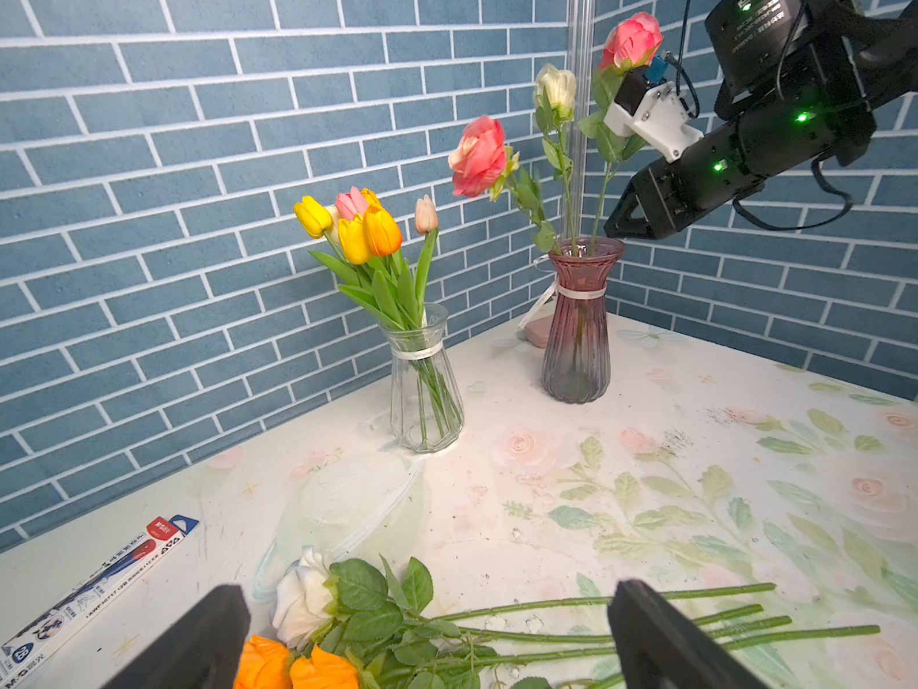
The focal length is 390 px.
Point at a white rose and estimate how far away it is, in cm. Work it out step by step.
Position in the image: (303, 591)
Endpoints: (279, 582), (329, 617)
Size in the image = √((329 − 279)² + (617 − 582)²) = 61 px
Real size ≈ 5.0 cm
Depth = focal length × real size / size in the image = 390 × 5.0 / 61 = 32.0 cm
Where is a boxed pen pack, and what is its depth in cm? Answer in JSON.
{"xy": [15, 661], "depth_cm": 37.1}
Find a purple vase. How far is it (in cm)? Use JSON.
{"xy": [575, 358], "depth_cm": 57.6}
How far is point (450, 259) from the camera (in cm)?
77.9
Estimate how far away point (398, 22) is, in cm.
57.7
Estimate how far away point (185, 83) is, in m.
0.465
